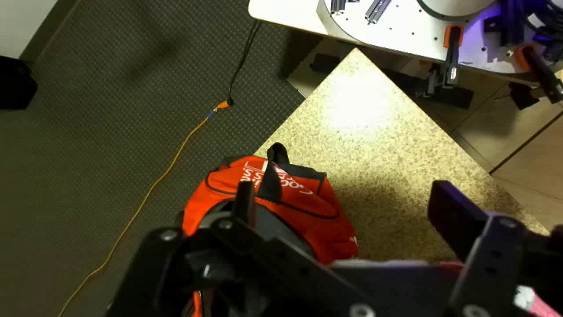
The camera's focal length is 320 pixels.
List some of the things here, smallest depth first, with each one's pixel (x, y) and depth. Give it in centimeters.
1. red backpack: [302, 199], 50.3 cm
2. black plastic object: [520, 93], 61.1 cm
3. black plastic object: [324, 64], 150.4 cm
4. black plastic object: [17, 88], 174.2 cm

